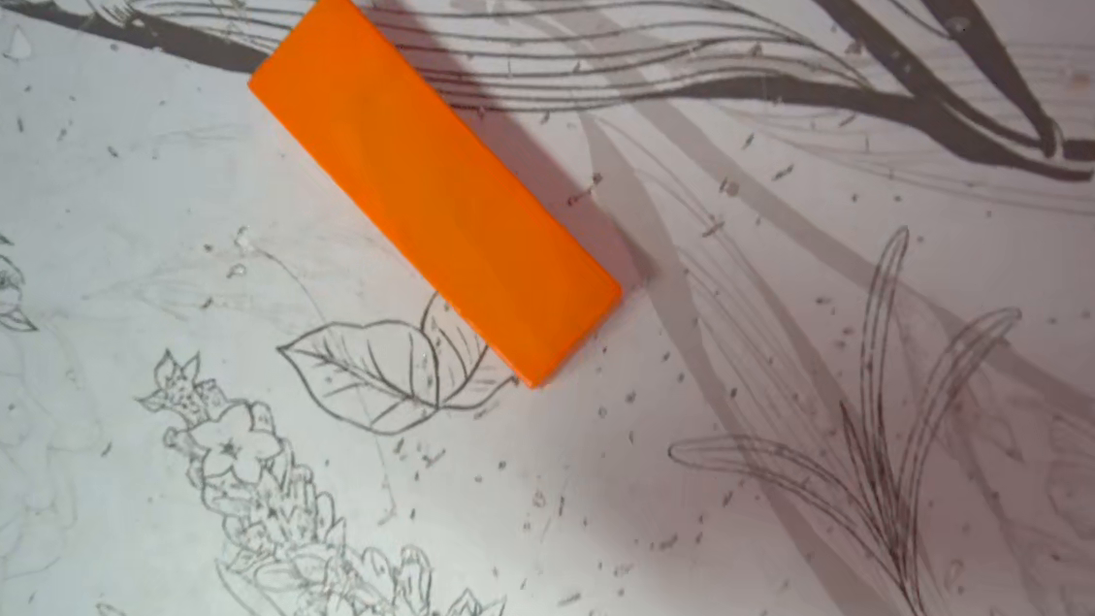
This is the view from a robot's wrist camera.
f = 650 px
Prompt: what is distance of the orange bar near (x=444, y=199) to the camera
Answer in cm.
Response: Depth: 14 cm.

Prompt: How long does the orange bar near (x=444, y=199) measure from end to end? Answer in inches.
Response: That's around 4 in.

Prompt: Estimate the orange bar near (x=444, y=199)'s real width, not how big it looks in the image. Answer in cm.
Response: Close to 3 cm.

